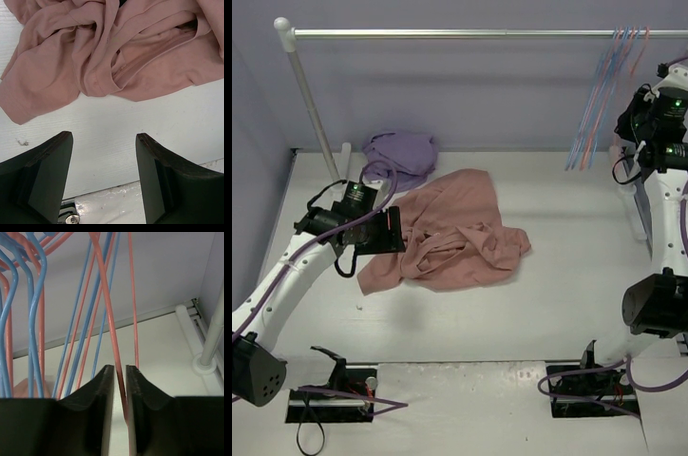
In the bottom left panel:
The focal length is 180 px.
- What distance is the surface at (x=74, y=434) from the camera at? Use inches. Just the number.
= 1.8
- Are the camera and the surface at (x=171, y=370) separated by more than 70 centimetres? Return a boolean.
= False
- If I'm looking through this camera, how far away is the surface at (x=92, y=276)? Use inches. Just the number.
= 16.7
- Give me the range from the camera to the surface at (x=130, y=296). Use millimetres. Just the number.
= 507
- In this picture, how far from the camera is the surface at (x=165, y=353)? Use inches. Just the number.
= 20.2
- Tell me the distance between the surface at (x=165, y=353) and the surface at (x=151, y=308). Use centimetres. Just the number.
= 15.1
